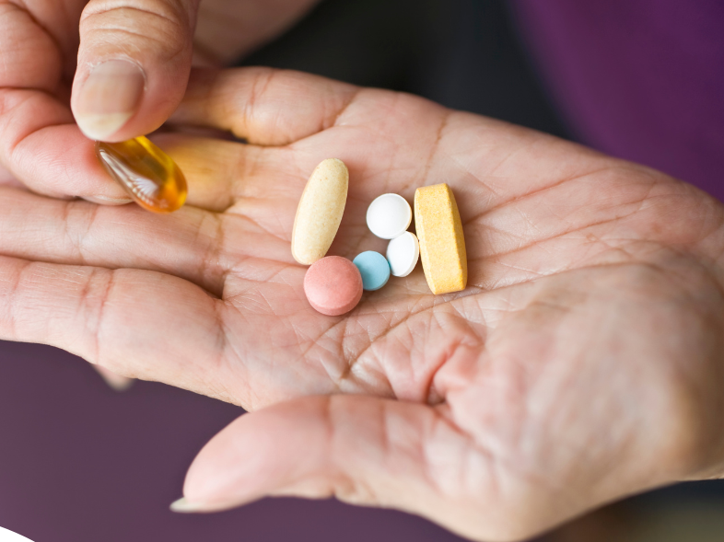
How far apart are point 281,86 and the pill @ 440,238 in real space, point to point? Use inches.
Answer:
approx 2.0 in
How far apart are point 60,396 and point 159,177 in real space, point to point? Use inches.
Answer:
approx 2.6 in
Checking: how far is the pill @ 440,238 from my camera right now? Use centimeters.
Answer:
14.7 cm from the camera.
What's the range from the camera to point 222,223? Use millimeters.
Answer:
It's roughly 163 mm from the lens.
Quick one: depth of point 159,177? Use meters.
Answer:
Maybe 0.153 m.
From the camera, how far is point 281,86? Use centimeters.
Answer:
17.3 cm or so.
